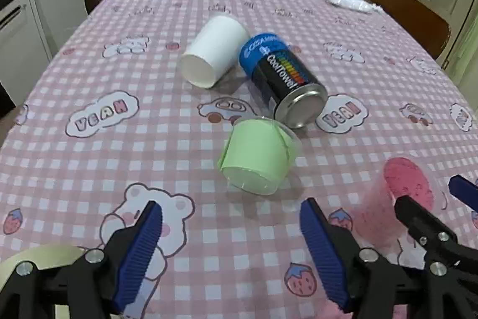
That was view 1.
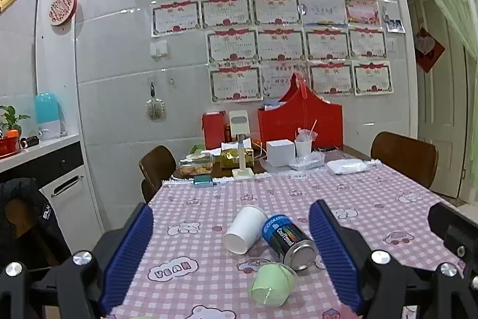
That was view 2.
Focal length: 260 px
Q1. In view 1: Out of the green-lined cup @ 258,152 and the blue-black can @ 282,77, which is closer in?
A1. the green-lined cup

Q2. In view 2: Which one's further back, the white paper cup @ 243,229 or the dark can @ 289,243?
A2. the white paper cup

